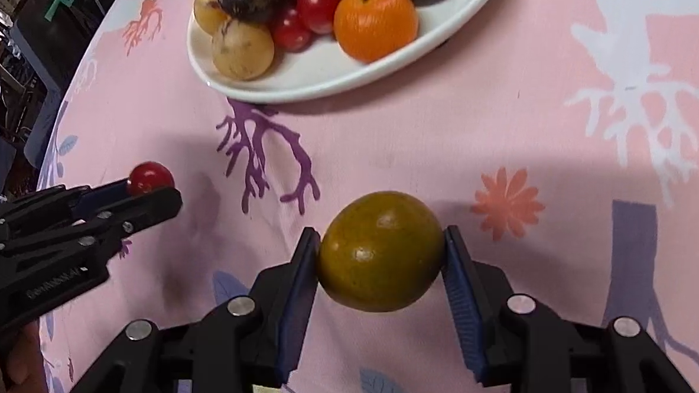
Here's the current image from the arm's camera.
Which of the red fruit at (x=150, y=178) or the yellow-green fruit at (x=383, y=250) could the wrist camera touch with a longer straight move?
the red fruit
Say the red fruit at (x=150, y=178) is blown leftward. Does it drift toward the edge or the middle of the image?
the edge
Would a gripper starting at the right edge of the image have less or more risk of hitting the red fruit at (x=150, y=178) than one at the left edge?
less
